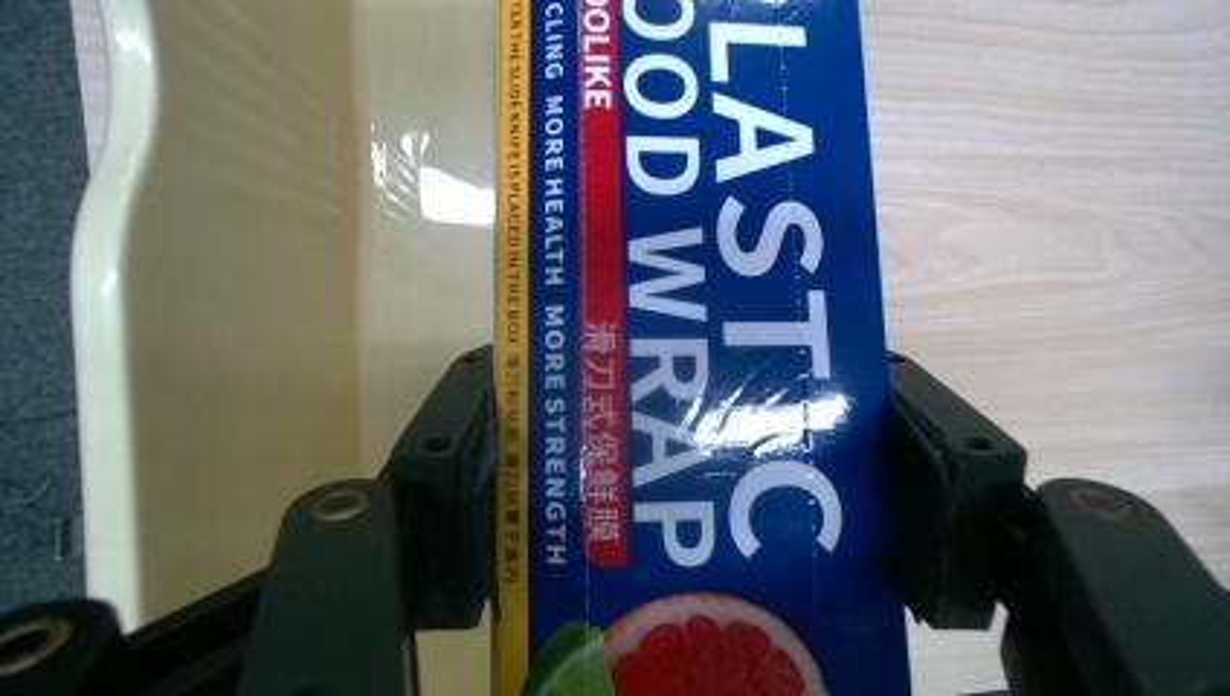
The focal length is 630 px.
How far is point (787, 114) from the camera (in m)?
0.094
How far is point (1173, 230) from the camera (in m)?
0.335
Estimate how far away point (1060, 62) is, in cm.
31.6
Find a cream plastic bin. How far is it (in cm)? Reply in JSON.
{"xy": [282, 250], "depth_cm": 20.0}
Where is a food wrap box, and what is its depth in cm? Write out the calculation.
Position in the image: (694, 372)
Opposite edges: (497, 348), (883, 348)
Size in pixels = 883 - 497 = 386 px
Actual size ≈ 5.5 cm
Distance from the camera = focal length × actual size / size in pixels = 630 × 5.5 / 386 = 9.0 cm
